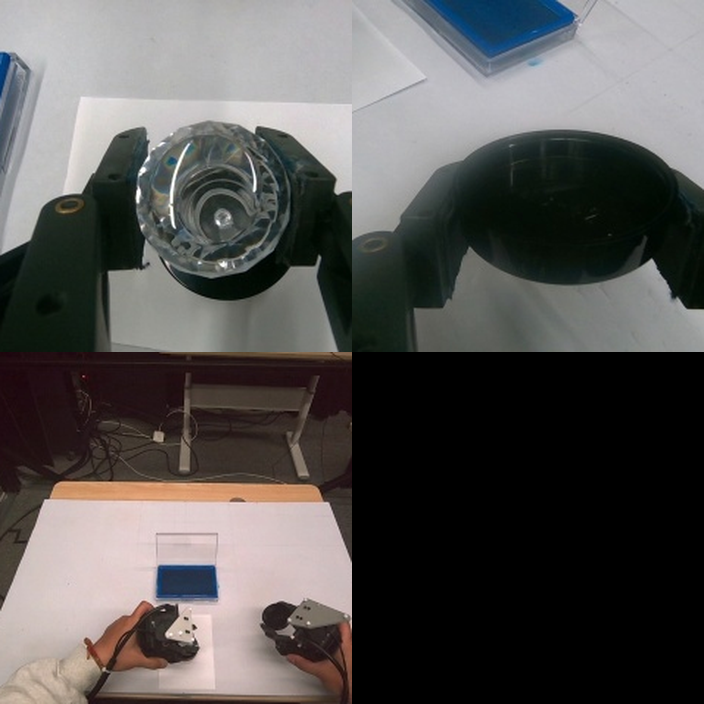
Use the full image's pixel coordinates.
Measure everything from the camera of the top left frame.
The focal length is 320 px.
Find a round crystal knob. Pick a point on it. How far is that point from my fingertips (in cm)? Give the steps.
Where the fingertips would meet: pixel (199, 162), depth ~ 10.8 cm
Round crystal knob: pixel (211, 210), depth ~ 8.7 cm
Forward = object depth - fingertip depth = 8.7 - 10.8 = -2.1 cm
Right of the fingertips ~ 0.3 cm
Down from the fingertips ~ 1.4 cm
Distance = sqrt(forward**2 + right**2 + down**2) = sqrt((-2.1)**2 + 0.3**2 + 1.4**2) = 2.5 cm
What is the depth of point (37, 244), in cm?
6.5
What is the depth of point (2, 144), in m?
0.147
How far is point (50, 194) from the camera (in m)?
0.144
